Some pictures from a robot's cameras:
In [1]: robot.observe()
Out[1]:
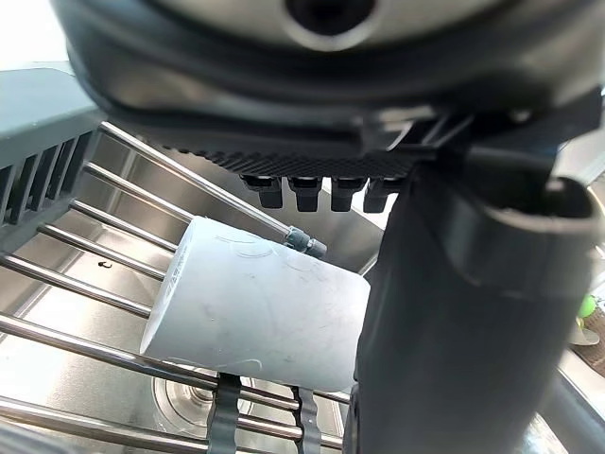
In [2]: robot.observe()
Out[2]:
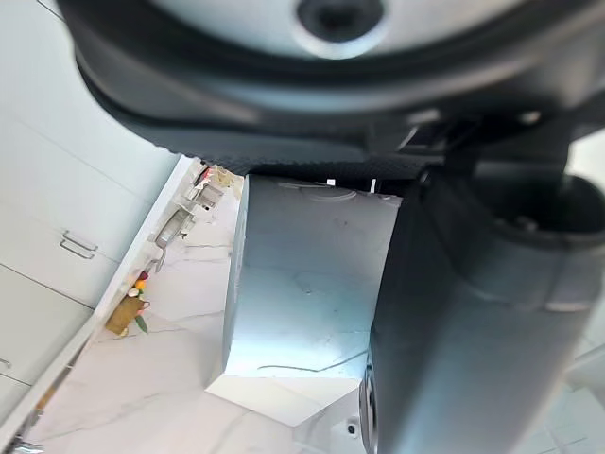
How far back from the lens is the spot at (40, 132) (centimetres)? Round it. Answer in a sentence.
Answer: The spot at (40, 132) appears at a camera distance of 97 centimetres.
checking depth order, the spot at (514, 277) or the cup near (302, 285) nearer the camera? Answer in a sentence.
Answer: Between the cup near (302, 285) and the spot at (514, 277), the nearer to the camera turns out to be the spot at (514, 277).
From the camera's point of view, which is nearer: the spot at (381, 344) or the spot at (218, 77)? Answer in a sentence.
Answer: Between the spot at (381, 344) and the spot at (218, 77), the one more in the foreground is the spot at (218, 77).
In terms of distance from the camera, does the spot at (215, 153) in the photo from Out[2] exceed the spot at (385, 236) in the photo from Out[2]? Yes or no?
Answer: No
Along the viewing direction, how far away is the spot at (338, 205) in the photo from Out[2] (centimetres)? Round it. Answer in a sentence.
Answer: The depth of the spot at (338, 205) in the photo from Out[2] is 9 centimetres.
